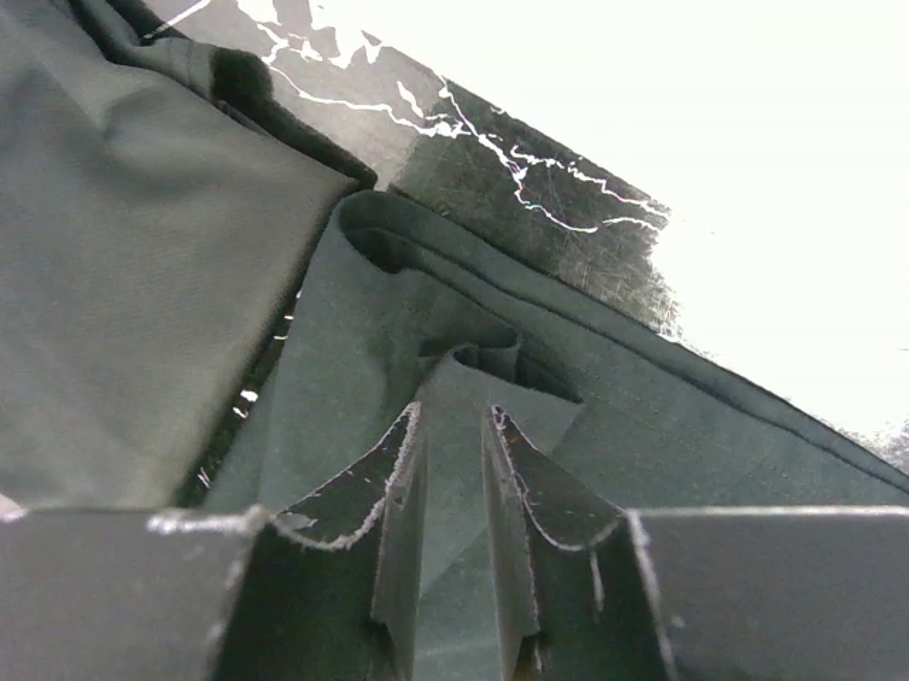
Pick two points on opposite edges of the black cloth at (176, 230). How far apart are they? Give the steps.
Physical span ≈ 17.1 cm
Endpoints: (176, 39), (176, 488)
Span in the image = 488 - 39 = 449 px
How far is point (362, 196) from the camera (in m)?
0.18
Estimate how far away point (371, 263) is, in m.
0.18
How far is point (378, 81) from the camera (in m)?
0.18
